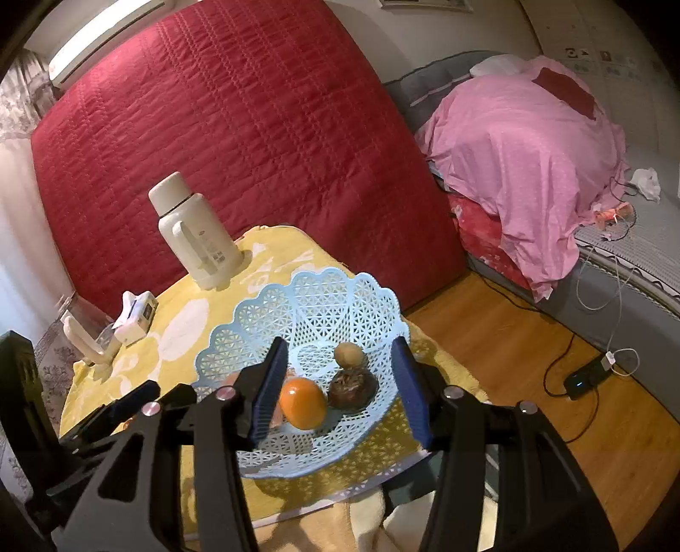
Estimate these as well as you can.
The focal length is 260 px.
- what's the real distance point (429, 244) to point (182, 364)
- I get 110.7 cm.
- From this vantage point, how far off is point (313, 148)?
- That's 96.9 cm.
- I'd like to know the distance between point (519, 266) and point (476, 305).
- About 31.7 cm.
- Is point (182, 364) more in the foreground than point (429, 244)? Return a boolean.
- true
- In this image, which is closer: point (420, 205) or point (519, 266)?
- Point (519, 266), I think.
- What distance separates point (436, 101) from the camera?
- 118.1 cm, roughly.
- What is the distance between the camera and point (476, 305)?
- It's roughly 108.2 cm from the lens.
